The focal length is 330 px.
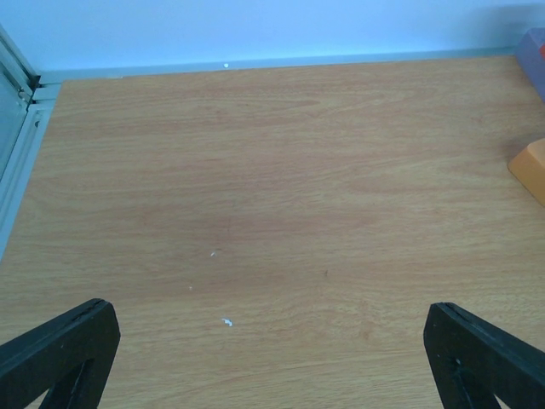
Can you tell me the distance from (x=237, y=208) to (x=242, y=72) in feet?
0.641

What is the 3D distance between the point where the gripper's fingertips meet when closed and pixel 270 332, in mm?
180

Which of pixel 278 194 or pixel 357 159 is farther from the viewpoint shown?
pixel 357 159

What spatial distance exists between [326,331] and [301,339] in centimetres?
2.1

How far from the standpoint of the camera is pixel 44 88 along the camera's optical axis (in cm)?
42.6

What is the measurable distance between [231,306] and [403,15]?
402 millimetres

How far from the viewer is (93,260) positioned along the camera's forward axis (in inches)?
11.47

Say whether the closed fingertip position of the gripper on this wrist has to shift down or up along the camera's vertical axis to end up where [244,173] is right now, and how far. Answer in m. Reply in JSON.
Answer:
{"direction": "up", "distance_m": 0.063}

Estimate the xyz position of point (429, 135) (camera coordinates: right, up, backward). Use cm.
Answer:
(17.6, 7.3, -36.6)

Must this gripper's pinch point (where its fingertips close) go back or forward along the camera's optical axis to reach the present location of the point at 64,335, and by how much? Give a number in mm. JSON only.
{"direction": "back", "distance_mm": 23}

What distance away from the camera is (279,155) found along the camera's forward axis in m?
0.351

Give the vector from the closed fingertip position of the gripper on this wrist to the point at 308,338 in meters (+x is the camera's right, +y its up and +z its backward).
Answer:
(0.030, -0.073, -0.165)

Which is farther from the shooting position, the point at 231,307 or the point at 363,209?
the point at 363,209

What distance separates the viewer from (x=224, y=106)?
0.387 meters

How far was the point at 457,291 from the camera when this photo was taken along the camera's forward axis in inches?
10.97

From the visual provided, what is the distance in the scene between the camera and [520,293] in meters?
0.278

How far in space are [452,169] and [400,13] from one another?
0.704 feet

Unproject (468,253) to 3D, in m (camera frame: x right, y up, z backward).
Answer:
(0.178, -0.046, -0.296)

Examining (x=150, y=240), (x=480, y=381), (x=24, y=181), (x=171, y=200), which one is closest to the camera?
(x=480, y=381)

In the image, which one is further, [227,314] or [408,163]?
[408,163]

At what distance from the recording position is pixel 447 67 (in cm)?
42.3

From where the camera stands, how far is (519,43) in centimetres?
42.8

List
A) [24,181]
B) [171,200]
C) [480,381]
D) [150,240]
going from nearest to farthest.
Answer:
1. [480,381]
2. [150,240]
3. [171,200]
4. [24,181]

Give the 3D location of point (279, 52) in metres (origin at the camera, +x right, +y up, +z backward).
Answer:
(0.013, 0.201, -0.446)

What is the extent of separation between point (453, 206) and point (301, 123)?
0.585 ft

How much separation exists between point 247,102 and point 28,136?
0.259 meters

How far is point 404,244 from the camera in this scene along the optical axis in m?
0.300
